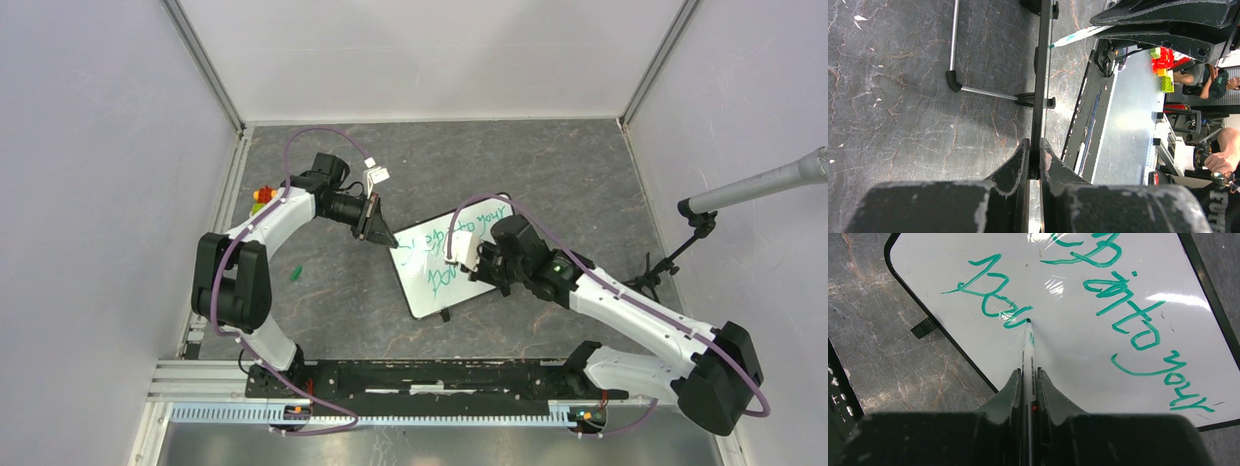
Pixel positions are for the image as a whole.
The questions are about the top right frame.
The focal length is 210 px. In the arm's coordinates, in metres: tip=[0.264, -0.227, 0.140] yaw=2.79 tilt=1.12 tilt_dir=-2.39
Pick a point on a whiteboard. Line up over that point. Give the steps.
Whiteboard: at (1040, 82)
Where the gripper would land: (955, 137)
Error right in the picture ~ -0.019 m (as if seen from straight overhead; perspective puts the point's pixel right of the landing spot)
Error up in the picture ~ 0.037 m
Picture right, in the arm's axes = (cos(yaw), sin(yaw)) = (cos(2.79), sin(2.79)) = (-0.939, 0.344)
Picture up, in the arm's axes = (-sin(yaw), cos(yaw)) = (-0.344, -0.939)
Move = error right * picture right + error up * picture up = -0.019 * (-0.939, 0.344) + 0.037 * (-0.344, -0.939) = (0.005, -0.041) m
New position = tip + move = (0.264, -0.227) + (0.005, -0.041) = (0.269, -0.268) m
Distance to move = sqrt(0.005**2 + (-0.041)**2) = 0.041 m
Already lined up (within 0.02 m)? 0.041 >= 0.02, so no
